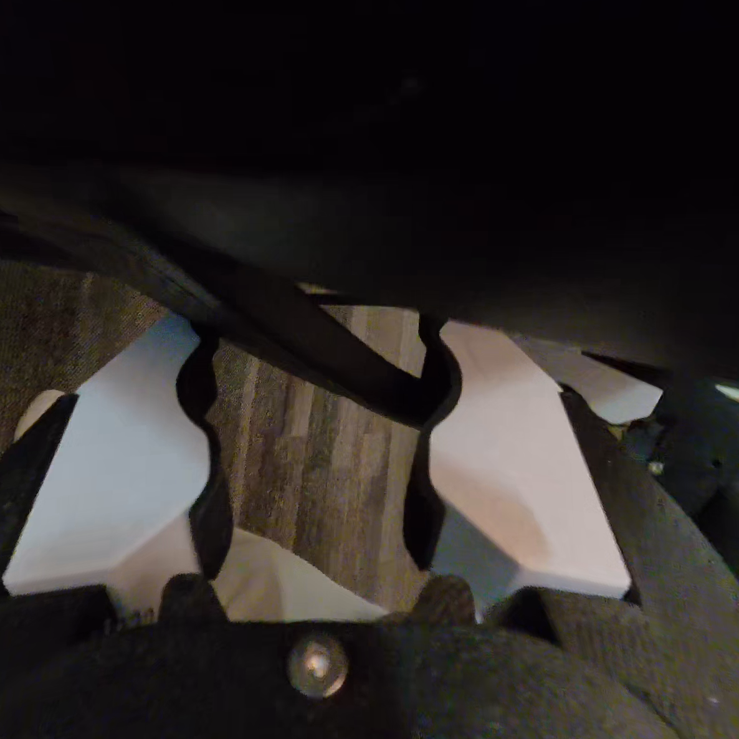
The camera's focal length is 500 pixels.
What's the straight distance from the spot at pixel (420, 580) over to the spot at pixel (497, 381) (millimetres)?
2446 millimetres.

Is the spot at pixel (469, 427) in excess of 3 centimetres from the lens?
Yes.

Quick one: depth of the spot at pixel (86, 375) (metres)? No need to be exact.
1.02 metres.

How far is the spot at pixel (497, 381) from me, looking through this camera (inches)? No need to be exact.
4 inches.

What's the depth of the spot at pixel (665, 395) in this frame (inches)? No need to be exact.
10 inches.

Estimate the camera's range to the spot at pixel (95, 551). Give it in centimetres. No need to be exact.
6 centimetres.

